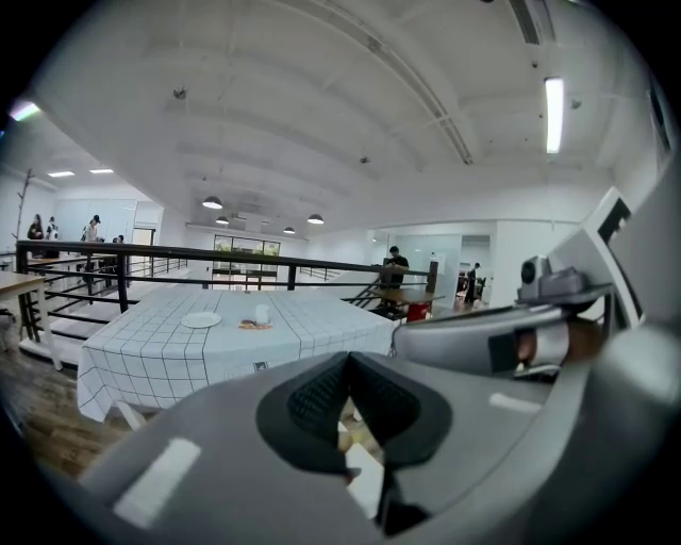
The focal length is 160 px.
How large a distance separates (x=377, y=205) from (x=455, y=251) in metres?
2.664

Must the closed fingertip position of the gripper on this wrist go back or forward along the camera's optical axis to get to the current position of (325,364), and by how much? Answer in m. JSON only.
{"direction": "back", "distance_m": 0.023}

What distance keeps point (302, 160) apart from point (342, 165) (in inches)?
38.95

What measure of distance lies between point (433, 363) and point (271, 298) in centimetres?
99.8

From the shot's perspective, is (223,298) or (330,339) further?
(223,298)

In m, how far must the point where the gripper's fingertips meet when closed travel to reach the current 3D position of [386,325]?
0.722

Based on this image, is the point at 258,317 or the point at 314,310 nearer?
the point at 258,317

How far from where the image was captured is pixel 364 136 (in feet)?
8.598

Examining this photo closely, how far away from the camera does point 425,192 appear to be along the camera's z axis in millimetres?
3182

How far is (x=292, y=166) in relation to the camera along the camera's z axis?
364.7cm

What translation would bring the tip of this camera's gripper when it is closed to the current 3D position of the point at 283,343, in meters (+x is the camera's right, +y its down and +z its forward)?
(-0.200, 0.172, 0.356)

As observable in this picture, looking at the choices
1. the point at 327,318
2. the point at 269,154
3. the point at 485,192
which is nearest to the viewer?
the point at 327,318

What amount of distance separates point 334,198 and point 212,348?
562.4 centimetres

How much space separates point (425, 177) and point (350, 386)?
4.225 metres

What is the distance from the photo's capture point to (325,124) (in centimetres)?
235.6

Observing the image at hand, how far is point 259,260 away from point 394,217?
3.583m

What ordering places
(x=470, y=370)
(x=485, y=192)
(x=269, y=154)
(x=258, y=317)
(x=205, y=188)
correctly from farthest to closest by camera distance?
1. (x=205, y=188)
2. (x=269, y=154)
3. (x=485, y=192)
4. (x=258, y=317)
5. (x=470, y=370)

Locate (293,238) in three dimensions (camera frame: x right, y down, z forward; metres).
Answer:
(-2.059, -1.338, 6.212)

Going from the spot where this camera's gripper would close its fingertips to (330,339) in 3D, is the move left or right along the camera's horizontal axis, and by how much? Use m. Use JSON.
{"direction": "left", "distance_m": 0.060}

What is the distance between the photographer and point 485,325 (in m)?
0.062

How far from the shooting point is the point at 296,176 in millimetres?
4008

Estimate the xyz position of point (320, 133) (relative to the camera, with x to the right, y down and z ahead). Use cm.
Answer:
(-47.1, -277.5, 260.4)

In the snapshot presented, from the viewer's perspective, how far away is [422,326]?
9.2 centimetres

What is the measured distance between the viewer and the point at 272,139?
2.691 meters

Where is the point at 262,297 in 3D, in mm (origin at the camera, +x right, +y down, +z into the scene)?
(-507, 157, 922)

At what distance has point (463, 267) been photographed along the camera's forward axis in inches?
167.91

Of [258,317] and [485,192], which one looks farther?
[485,192]
